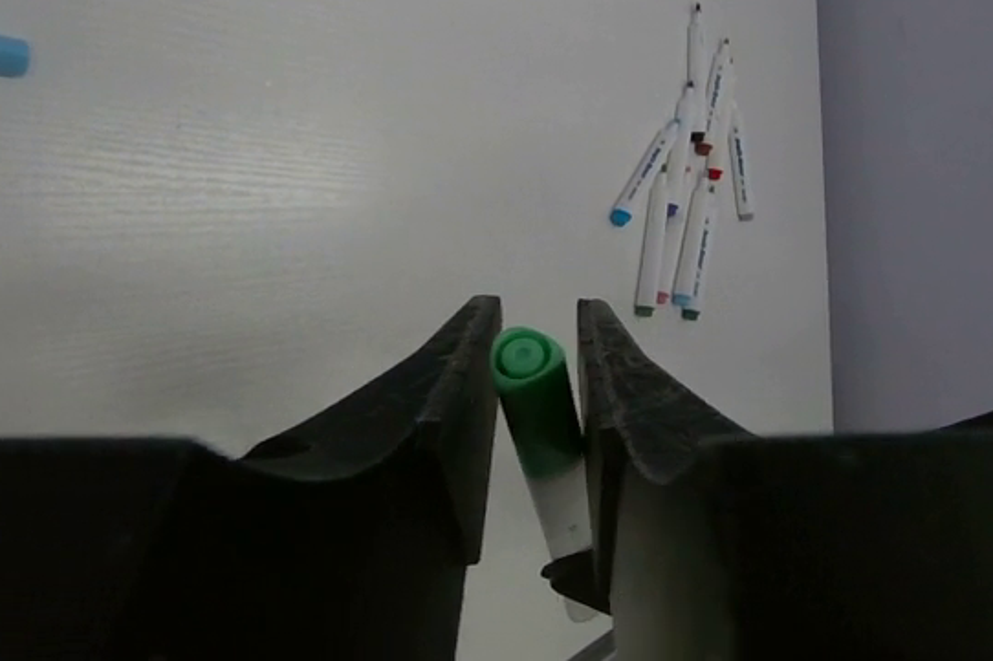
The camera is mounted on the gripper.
Operator: camera to the green cap near <528, 363> distance pls
Robot: In camera coordinates, the green cap near <528, 363> has a depth of 12.1 cm.
Operator: What gripper opening do I need for the green cap near <528, 363>?
Robot: For the green cap near <528, 363>, the width is 1.2 cm.
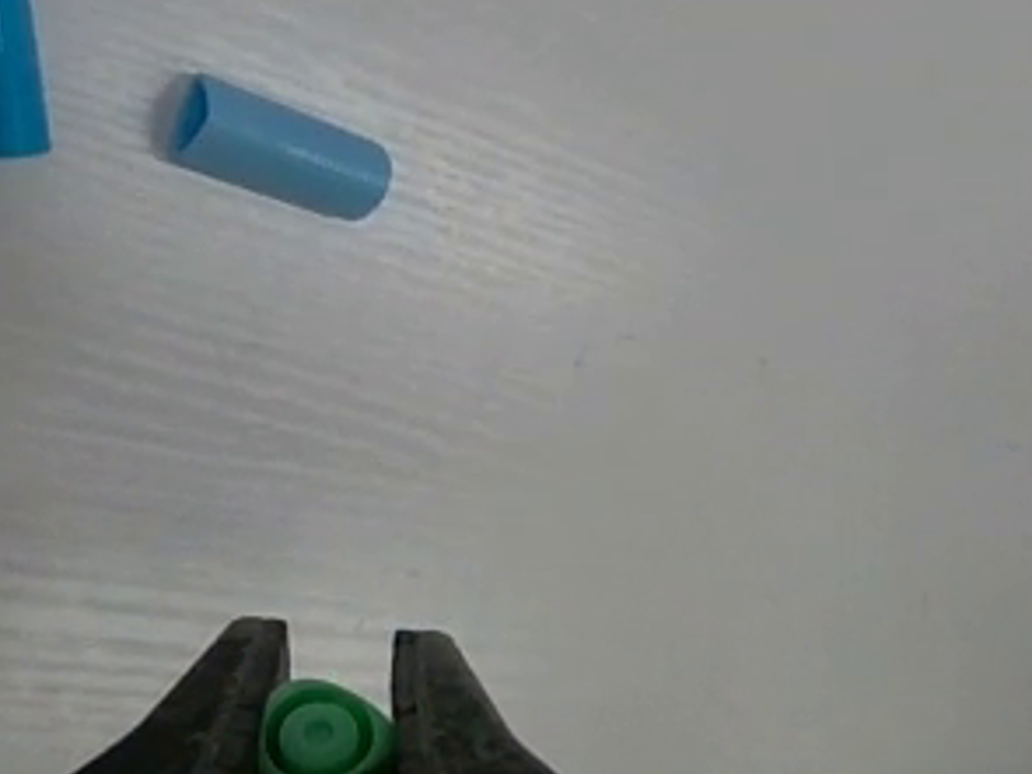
Operator: camera to the light blue cap near <239, 138> distance pls
Robot: In camera coordinates, the light blue cap near <239, 138> has a depth of 18.9 cm.
Operator: What gripper opening do I need for the light blue cap near <239, 138>?
Robot: For the light blue cap near <239, 138>, the width is 1.2 cm.
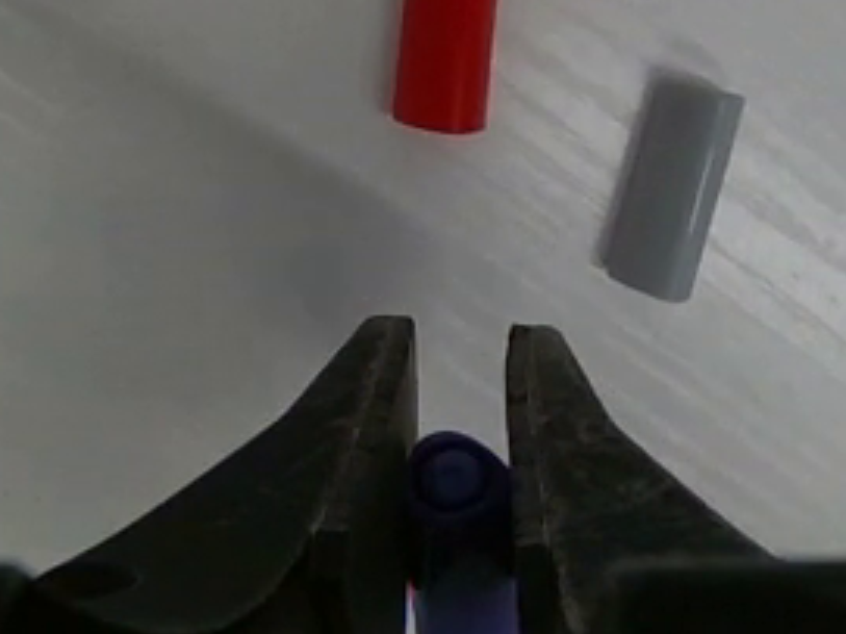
Operator: camera to the grey cap distance pls
Robot: In camera coordinates, the grey cap has a depth of 17.0 cm.
Operator: What gripper opening do I need for the grey cap?
Robot: For the grey cap, the width is 1.3 cm.
